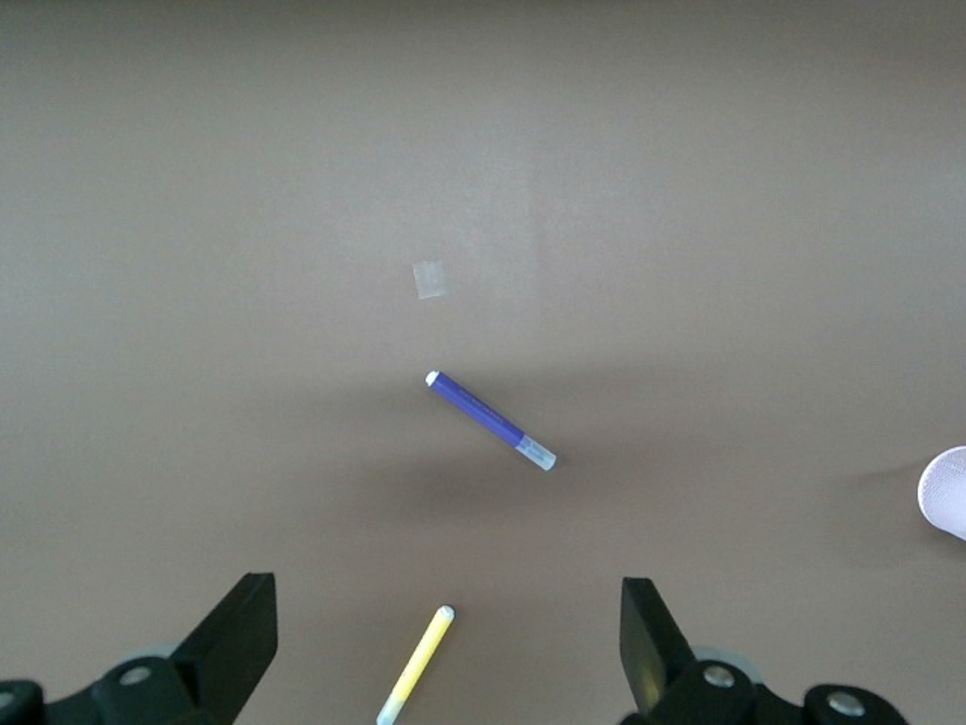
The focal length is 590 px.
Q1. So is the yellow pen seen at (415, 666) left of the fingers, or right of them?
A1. left

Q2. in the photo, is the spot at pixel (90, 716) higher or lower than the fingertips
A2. lower

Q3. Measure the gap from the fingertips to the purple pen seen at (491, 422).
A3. 346mm

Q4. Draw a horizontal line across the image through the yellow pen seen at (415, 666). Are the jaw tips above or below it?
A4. above

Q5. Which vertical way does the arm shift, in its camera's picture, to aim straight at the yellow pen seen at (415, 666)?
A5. down

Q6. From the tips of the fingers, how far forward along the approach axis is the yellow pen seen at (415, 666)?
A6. 354mm

